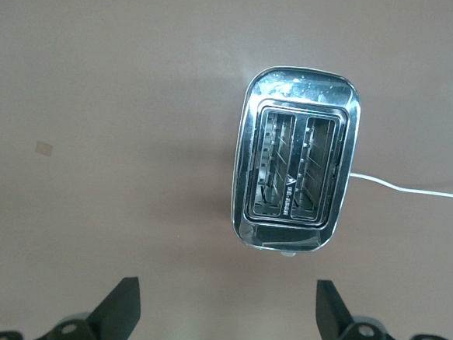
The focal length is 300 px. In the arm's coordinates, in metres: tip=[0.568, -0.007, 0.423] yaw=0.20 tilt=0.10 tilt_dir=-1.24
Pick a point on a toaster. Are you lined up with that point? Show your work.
Toaster: pixel (298, 169)
Where the gripper would land: (238, 182)
Gap right in the image ~ 0.080 m
Gap up in the image ~ 0.016 m
Image right, in the arm's axes = (cos(yaw), sin(yaw)) = (cos(0.20), sin(0.20)) = (0.980, 0.199)
Image up, in the arm's axes = (-sin(yaw), cos(yaw)) = (-0.199, 0.980)
Move = gap right * image right + gap up * image up = 0.080 * (0.980, 0.199) + 0.016 * (-0.199, 0.980) = (0.075, 0.032) m
Goal = tip + move = (0.568, -0.007) + (0.075, 0.032) = (0.643, 0.025) m
Distance to move = sqrt(0.075**2 + 0.032**2) = 0.082 m
Lined up (within 0.02 m)? 0.082 >= 0.02, so no
